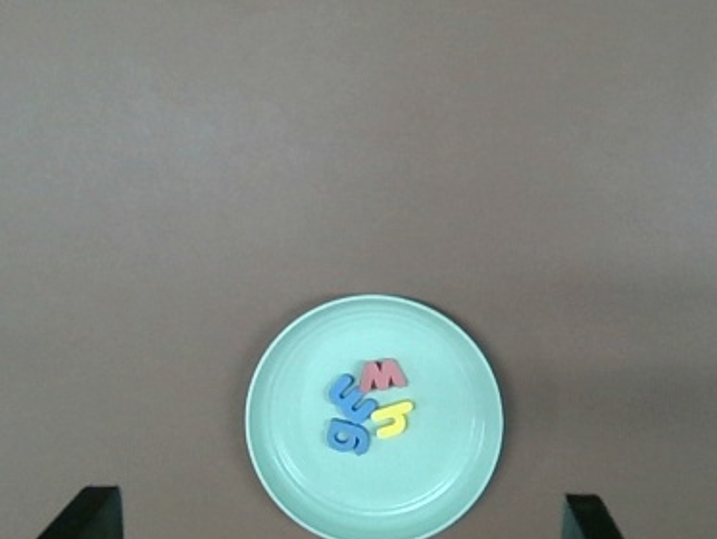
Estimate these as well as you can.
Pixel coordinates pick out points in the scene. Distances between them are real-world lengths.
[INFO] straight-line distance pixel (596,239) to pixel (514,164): 3.5 in
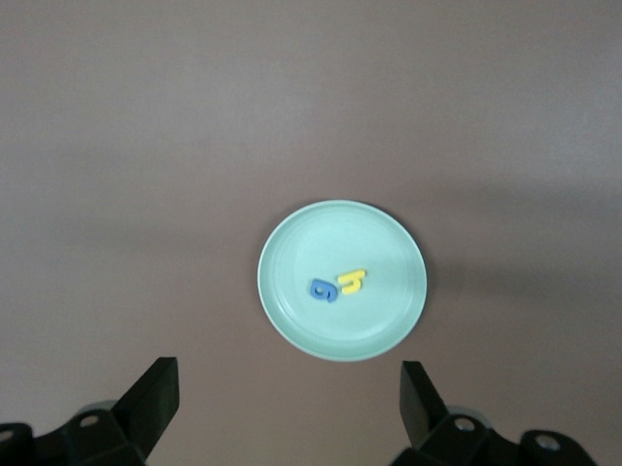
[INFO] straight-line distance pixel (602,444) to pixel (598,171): 13.4 in
